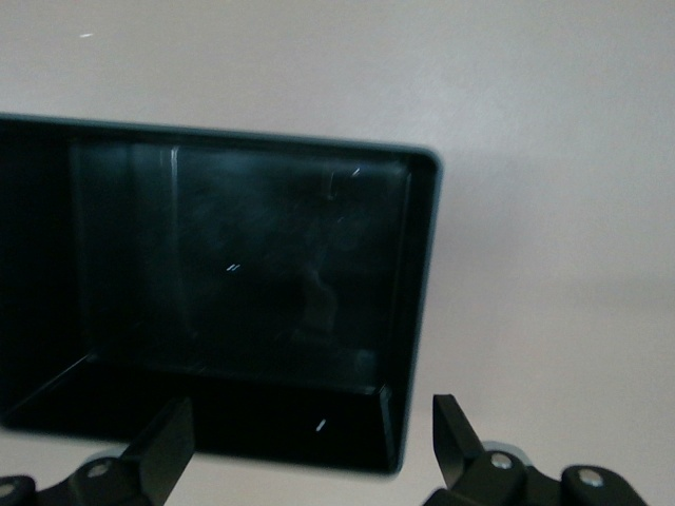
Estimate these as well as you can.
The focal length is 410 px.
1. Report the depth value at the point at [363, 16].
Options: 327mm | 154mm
327mm
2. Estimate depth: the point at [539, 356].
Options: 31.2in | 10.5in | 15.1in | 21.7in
15.1in
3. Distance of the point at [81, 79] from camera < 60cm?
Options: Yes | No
Yes
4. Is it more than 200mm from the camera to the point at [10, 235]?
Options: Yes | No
Yes
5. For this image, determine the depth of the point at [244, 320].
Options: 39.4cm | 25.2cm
39.4cm
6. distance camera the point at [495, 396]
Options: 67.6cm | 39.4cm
39.4cm
